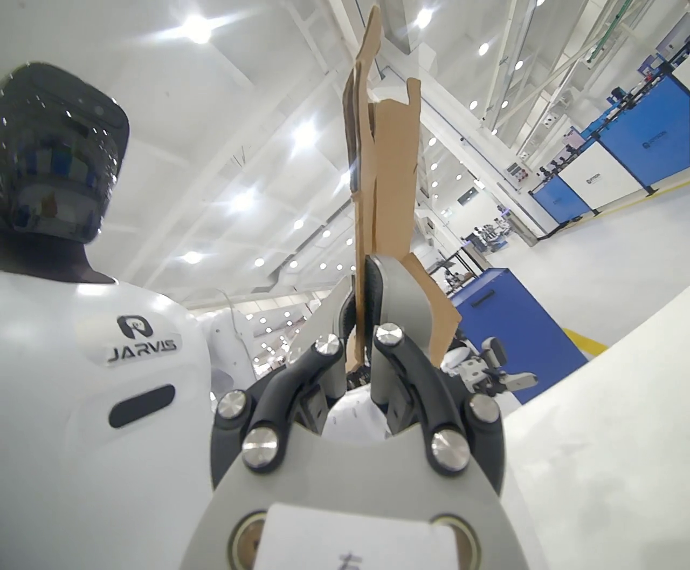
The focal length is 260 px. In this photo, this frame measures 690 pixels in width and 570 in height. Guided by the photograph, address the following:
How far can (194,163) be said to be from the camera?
142.22 inches

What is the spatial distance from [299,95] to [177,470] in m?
4.732

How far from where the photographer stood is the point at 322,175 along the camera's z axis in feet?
17.432

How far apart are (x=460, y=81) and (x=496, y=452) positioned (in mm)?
6627

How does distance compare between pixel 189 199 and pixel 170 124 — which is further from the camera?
pixel 189 199

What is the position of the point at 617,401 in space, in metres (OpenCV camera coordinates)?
(0.478, 0.230, 0.435)

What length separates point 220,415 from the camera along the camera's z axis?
68mm

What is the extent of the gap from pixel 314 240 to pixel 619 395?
6446 mm

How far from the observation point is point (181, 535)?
0.781ft

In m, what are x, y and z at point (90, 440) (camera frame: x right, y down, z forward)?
(-0.216, 0.137, 0.188)

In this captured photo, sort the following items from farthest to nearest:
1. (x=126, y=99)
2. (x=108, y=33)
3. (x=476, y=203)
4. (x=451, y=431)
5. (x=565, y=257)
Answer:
(x=476, y=203), (x=565, y=257), (x=126, y=99), (x=108, y=33), (x=451, y=431)

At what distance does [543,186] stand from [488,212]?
3.477 feet

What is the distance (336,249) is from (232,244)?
8.936ft

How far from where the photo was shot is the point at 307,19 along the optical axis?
3.133m

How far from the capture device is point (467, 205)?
5.695m

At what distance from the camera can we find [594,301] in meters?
2.224

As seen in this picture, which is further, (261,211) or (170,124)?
(261,211)

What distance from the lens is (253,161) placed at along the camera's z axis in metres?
4.104

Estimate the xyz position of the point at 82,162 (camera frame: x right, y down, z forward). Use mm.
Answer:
(-352, -145, 303)

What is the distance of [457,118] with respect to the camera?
436.5 centimetres

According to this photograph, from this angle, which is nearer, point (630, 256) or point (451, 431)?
point (451, 431)

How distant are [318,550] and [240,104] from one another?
173.62 inches

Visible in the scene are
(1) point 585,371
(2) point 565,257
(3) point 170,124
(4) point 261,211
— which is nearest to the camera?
(1) point 585,371
